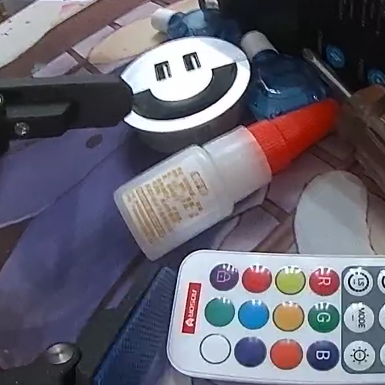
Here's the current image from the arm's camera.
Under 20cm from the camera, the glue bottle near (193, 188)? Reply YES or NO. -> YES
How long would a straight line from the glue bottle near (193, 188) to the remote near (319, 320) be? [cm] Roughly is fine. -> 6cm
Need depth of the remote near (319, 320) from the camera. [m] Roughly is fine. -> 0.11m
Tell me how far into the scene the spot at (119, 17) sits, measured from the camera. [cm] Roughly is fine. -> 24cm
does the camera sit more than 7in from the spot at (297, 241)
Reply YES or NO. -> NO
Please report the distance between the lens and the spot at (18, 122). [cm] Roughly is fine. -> 12cm
